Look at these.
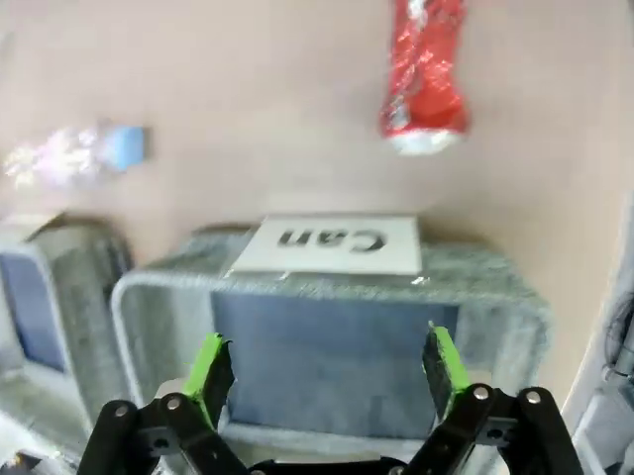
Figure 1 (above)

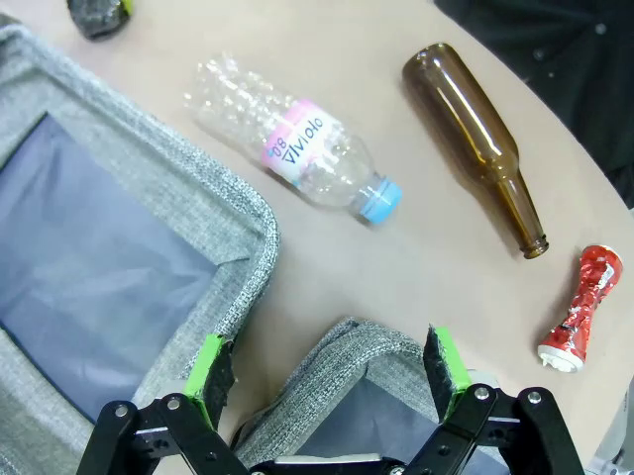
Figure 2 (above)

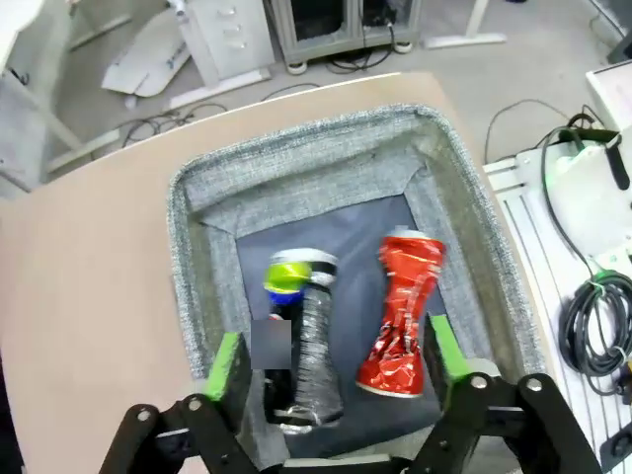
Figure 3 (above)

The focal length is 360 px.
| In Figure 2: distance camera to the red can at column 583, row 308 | 262mm |
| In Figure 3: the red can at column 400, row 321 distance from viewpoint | 246mm |
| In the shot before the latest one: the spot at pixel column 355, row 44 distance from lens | 298mm |
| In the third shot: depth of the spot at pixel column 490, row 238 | 231mm |
